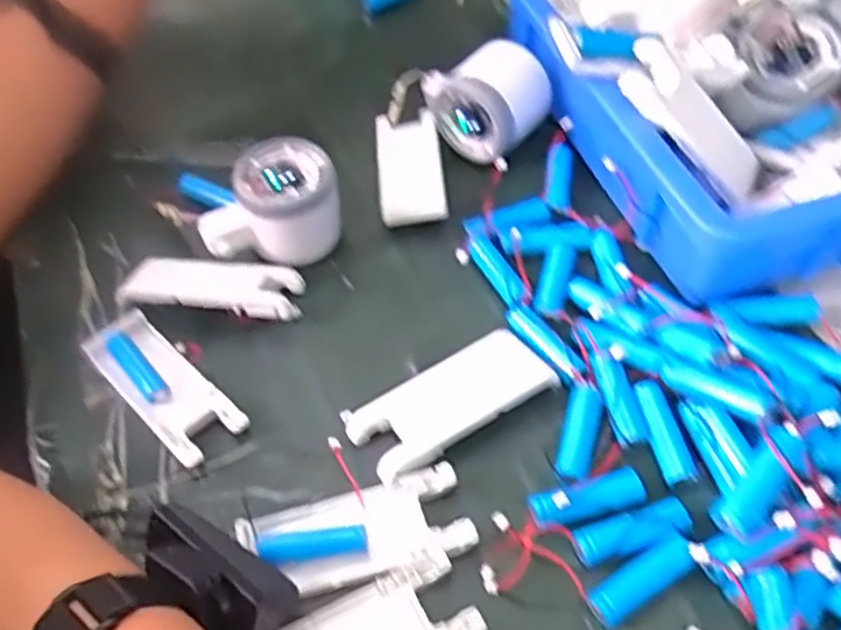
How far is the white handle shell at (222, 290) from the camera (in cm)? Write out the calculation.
Edges: (115, 291), (301, 312)
Real span ≈ 11.2 cm
Span in the image = √((301 − 115)² + (312 − 291)²) = 187 px
Focal length ≈ 750 px
Distance = focal length × real span / span in the image = 750 × 11.2 / 187 = 44.9 cm
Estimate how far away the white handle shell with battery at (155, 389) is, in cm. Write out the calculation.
Edges: (92, 334), (204, 459)
Real span ≈ 9.2 cm
Span in the image = √((204 − 92)² + (459 − 334)²) = 168 px
Distance = focal length × real span / span in the image = 750 × 9.2 / 168 = 41.1 cm
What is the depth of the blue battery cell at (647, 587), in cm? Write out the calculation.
Edges: (595, 616), (690, 544)
Real span ≈ 5.1 cm
Span in the image = √((690 − 595)² + (616 − 544)²) = 119 px
Distance = focal length × real span / span in the image = 750 × 5.1 / 119 = 32.1 cm
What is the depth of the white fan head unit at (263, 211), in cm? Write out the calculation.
Edges: (196, 222), (341, 222)
Real span ≈ 8.9 cm
Span in the image = 341 − 196 = 145 px
Distance = focal length × real span / span in the image = 750 × 8.9 / 145 = 46.0 cm
